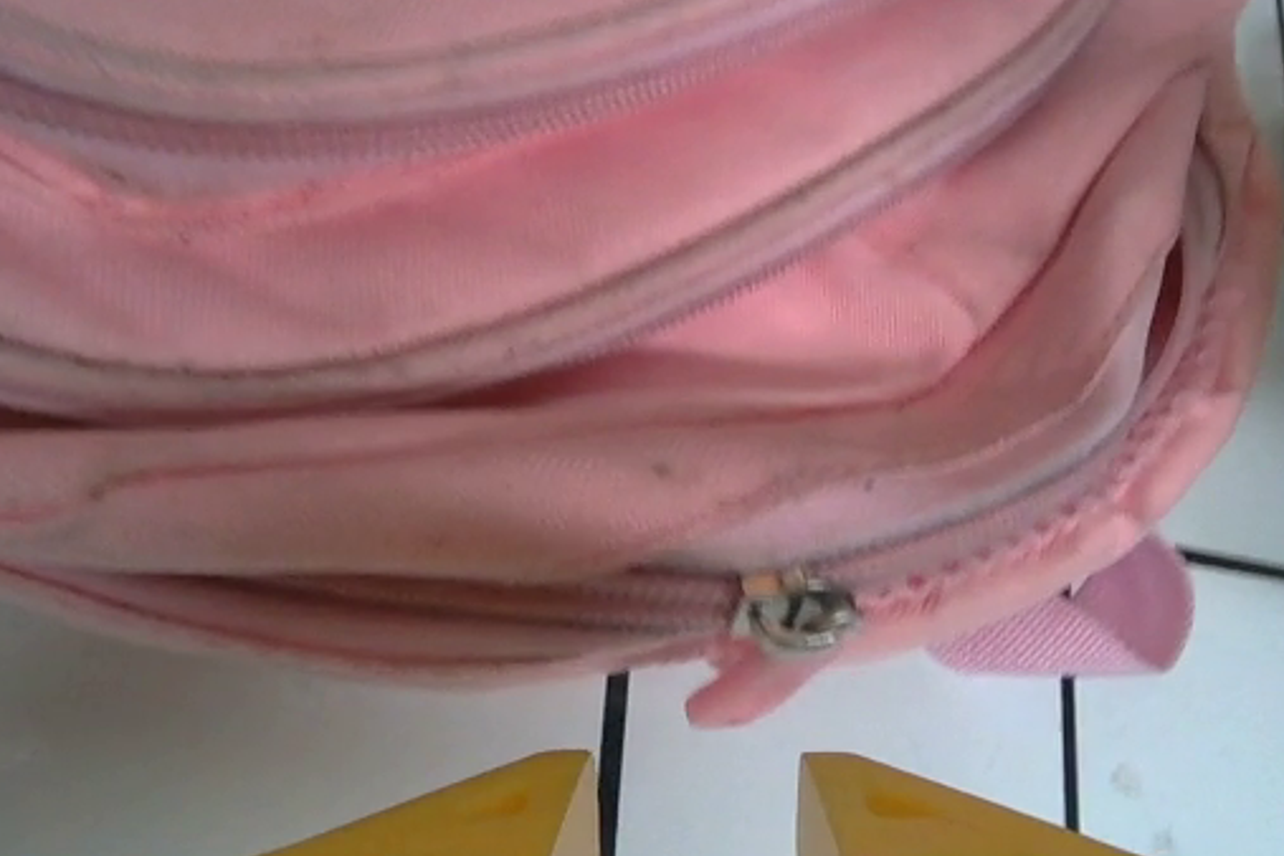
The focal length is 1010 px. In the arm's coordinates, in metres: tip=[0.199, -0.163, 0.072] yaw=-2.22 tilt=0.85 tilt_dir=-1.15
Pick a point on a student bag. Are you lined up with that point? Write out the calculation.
Student bag: at (538, 201)
Spot straight below the gripper: (485, 761)
Error right in the image ≈ -0.011 m (measured parallel to the ground, though from here the point appears right of the landing spot)
Error up in the image ≈ 0.068 m
Image right, in the arm's axes = (cos(yaw), sin(yaw)) = (cos(-2.22), sin(-2.22)) = (-0.605, -0.797)
Image up, in the arm's axes = (-sin(yaw), cos(yaw)) = (0.797, -0.605)
Move = error right · image right + error up · image up = -0.011 · (-0.605, -0.797) + 0.068 · (0.797, -0.605) = (0.061, -0.032) m
Goal = tip + move = (0.199, -0.163) + (0.061, -0.032) = (0.260, -0.195) m
Distance to move = √(0.061² + (-0.032)²) = 0.069 m
Lined up (within 0.02 m)? 0.069 ≥ 0.02, so no
